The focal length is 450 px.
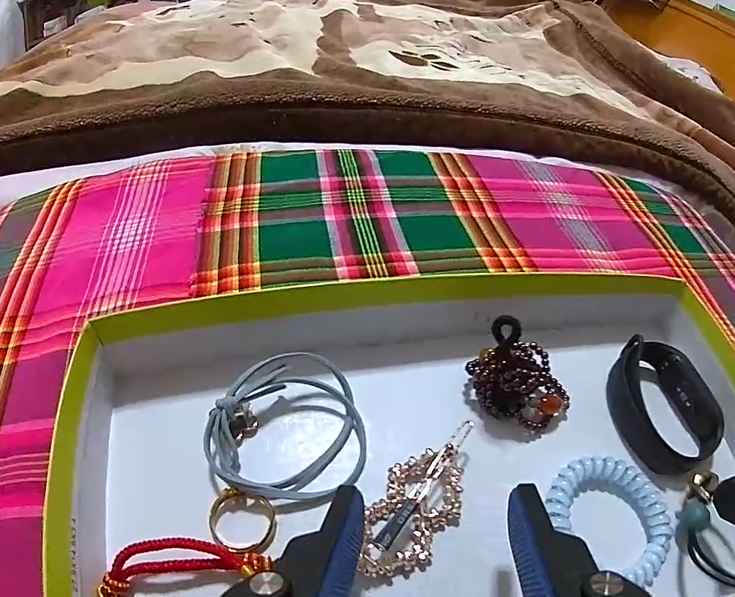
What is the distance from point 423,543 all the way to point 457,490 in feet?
0.07

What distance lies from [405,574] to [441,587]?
0.01m

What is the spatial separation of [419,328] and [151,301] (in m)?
0.12

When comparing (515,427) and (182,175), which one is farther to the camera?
(182,175)

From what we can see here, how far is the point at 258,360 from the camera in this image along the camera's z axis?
16.7 cm

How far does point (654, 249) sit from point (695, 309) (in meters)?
0.09

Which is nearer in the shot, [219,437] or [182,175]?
[219,437]

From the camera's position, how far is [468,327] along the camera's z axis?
18.3 centimetres

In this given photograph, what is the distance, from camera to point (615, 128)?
0.45 m

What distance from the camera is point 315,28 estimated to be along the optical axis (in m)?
0.84

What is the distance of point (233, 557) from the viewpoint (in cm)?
11.2

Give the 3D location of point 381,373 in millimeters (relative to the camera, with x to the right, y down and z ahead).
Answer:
(5, 29, 171)

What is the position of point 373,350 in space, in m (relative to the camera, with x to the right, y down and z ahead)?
(0.002, 0.020, 0.176)

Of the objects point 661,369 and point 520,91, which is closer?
point 661,369

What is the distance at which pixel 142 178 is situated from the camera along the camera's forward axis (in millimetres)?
260

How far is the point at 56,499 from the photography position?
0.325 feet

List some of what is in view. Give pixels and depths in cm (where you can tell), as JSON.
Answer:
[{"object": "teal bead", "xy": [698, 522], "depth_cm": 12.0}, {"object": "brown fleece blanket", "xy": [368, 61]}, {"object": "red knotted cord", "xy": [163, 559]}, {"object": "dark garnet bead bracelet", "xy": [515, 383]}, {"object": "rose-gold beaded hair clip", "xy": [419, 515], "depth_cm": 12.9}, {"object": "pink-and-green plaid cloth", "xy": [368, 222], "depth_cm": 24.4}]

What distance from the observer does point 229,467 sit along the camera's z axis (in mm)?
133
